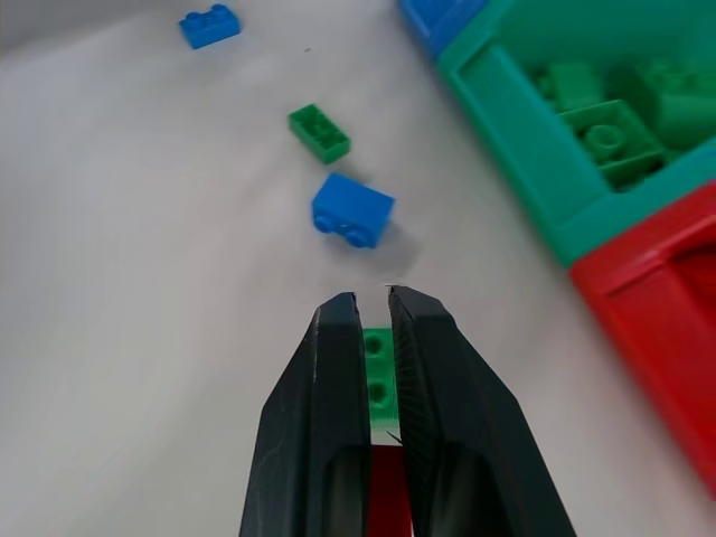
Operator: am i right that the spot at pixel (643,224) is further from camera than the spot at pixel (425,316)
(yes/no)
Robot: Yes.
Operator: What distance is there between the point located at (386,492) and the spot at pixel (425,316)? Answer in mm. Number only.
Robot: 31
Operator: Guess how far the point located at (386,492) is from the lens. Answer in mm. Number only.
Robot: 73
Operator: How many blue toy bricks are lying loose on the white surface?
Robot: two blue bricks
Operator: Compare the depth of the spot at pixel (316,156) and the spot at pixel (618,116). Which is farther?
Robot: spot at pixel (316,156)
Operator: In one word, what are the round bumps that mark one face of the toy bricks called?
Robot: studs
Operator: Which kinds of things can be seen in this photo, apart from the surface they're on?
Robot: toy bricks, plastic bins, black gripper jaws
